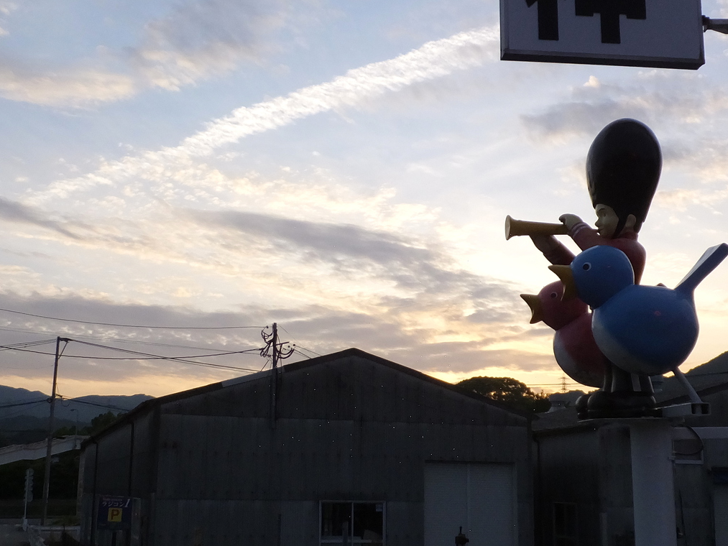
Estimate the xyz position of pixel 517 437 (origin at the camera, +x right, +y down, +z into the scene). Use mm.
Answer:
(3912, 4180, 23474)

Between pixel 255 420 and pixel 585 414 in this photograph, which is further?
pixel 255 420

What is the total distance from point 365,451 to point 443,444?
2022mm

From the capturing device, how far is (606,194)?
5024 millimetres

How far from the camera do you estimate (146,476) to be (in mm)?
21198

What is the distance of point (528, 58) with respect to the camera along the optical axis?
160 inches

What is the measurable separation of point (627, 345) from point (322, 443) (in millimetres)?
18093

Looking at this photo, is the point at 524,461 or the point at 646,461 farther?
the point at 524,461

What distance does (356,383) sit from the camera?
22416 mm

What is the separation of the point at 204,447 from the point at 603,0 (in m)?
18.5

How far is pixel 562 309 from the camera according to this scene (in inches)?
197

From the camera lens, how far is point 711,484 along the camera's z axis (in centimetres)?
2322

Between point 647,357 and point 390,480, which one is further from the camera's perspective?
point 390,480

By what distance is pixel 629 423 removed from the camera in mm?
4623

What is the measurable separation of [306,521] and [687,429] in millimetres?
18217

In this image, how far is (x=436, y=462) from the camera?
2283 centimetres

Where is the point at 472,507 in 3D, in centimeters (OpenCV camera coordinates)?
(269, 582, 2289)

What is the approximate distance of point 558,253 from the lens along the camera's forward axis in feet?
16.6

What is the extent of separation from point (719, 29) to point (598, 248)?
1160mm

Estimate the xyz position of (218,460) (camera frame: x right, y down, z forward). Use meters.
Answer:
(-3.36, 4.35, 21.24)

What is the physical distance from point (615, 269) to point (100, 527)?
2528cm
